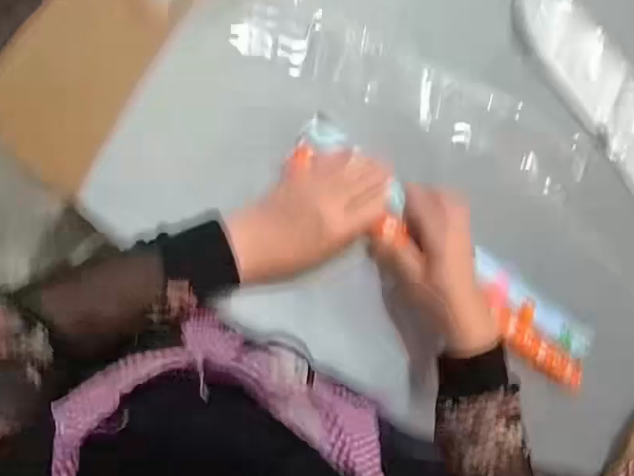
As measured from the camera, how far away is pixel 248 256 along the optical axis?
0.394 metres

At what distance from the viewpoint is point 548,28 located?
552 mm

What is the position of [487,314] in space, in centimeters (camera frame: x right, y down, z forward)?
(15.9, 7.4, 43.3)

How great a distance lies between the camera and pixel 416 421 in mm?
517

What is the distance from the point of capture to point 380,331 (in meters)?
0.503

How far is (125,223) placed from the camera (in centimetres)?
39.5

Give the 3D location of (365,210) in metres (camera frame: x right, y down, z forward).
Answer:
(0.041, -0.023, 0.415)

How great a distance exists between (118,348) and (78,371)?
0.038m

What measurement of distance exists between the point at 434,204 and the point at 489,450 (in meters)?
0.237

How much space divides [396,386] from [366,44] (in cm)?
36.7

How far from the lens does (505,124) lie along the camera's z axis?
20.81 inches

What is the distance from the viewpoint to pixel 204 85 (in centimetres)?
43.0

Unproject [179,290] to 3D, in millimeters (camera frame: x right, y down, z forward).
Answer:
(-109, 44, 378)

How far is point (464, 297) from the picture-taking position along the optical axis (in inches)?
16.95

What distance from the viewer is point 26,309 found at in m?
0.310
